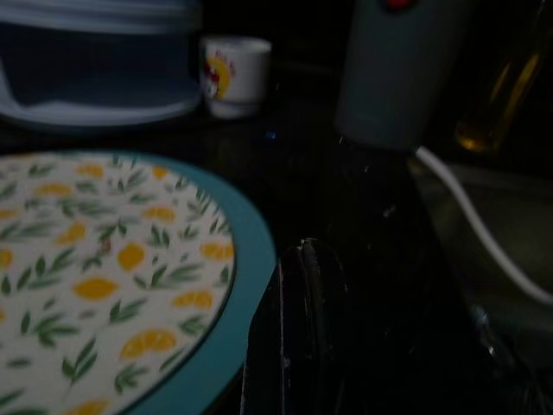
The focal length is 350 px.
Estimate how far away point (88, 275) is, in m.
0.163
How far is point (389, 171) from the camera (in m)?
0.359
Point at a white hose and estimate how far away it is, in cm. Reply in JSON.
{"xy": [517, 276], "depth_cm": 37.1}
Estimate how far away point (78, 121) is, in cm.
32.8
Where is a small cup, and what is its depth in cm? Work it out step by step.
Pixel: (235, 60)
Edge pixels: (200, 77), (267, 77)
Apparent size = 267 − 200 = 67 px
Real size ≈ 7.7 cm
Depth = focal length × real size / apparent size = 350 × 7.7 / 67 = 40.2 cm
